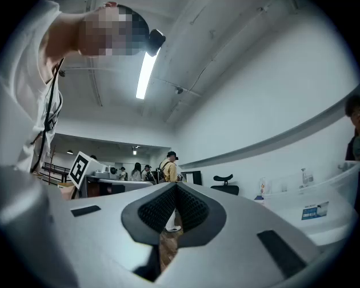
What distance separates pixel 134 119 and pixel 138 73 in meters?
1.54

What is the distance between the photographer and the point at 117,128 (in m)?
2.40

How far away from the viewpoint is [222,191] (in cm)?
125.8

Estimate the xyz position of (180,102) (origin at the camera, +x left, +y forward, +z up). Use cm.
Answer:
(-1.0, 224.3, 112.9)

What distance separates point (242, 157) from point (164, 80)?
227.2cm

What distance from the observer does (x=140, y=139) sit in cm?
268.7

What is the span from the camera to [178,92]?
5.650 feet

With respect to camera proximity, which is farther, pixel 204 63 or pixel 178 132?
pixel 178 132

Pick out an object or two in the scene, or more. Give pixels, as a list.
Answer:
- clear basket (339, 174)

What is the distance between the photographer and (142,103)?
98.11 inches

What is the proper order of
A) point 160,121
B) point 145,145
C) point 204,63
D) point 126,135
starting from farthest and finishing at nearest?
point 160,121, point 145,145, point 126,135, point 204,63

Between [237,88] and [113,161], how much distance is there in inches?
246.14

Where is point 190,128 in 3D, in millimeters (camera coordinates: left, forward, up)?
(-294, 2496, 444)

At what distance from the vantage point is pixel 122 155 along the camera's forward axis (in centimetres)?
469.3

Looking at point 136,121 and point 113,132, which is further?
point 136,121

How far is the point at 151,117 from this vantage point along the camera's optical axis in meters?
3.07

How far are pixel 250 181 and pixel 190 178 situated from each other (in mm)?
1047

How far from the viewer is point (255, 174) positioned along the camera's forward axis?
41.07 inches
